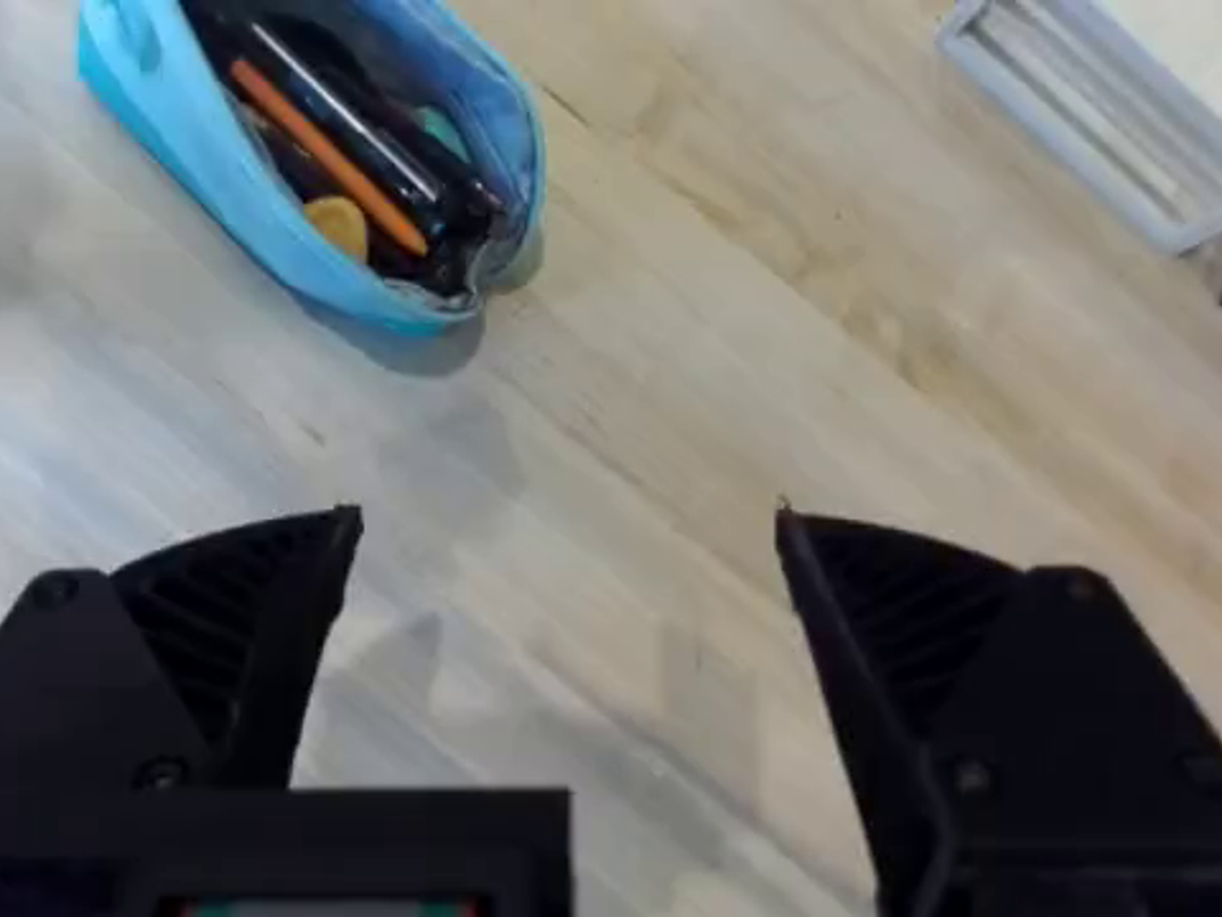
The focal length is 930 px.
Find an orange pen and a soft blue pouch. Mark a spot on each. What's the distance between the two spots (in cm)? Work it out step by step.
Orange pen: pixel (385, 215), depth ≈ 41.1 cm
Soft blue pouch: pixel (143, 64), depth ≈ 39.8 cm
Gap in the image plane ≈ 11.8 cm
Depth gap = 41.1 - 39.8 = 1.3 cm
Total distance = √(gap in the image plane² + depth gap²) = √(11.8² + 1.3²) = 11.9 cm
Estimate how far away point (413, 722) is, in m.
0.409
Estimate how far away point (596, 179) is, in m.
0.471
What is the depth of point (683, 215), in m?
0.475
